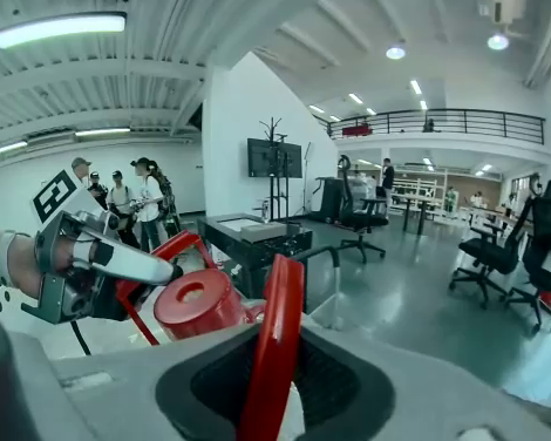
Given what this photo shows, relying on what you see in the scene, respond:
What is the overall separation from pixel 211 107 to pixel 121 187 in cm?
230.4

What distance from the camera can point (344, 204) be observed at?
203.4 centimetres

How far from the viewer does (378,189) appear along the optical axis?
11.564 feet

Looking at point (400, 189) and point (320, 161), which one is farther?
point (400, 189)

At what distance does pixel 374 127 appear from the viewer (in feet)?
18.018

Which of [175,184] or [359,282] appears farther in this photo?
[175,184]

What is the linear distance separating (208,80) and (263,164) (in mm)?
1612

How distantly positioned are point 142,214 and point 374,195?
3971mm

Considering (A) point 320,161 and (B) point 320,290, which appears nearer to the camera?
(B) point 320,290

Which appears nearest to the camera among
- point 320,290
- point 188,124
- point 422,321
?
point 422,321

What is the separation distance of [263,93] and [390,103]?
196.13 inches

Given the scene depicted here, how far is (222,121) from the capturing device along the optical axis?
192.7 centimetres

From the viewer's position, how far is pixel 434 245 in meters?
2.329

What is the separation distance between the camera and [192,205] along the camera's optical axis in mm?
5142

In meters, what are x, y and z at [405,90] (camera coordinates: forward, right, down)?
(4.577, 4.370, -4.592)

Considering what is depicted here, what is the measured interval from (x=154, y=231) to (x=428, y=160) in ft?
25.027

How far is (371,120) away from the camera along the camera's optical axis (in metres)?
5.436

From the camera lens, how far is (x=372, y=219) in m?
1.819

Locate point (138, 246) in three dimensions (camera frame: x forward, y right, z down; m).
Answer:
(2.943, -2.654, 0.461)

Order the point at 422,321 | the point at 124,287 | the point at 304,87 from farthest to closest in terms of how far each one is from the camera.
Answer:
the point at 304,87
the point at 422,321
the point at 124,287

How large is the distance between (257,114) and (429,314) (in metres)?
3.641

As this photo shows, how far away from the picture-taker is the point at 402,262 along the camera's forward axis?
6.000ft

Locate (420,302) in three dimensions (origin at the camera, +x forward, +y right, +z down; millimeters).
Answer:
(1093, 1177, 640)
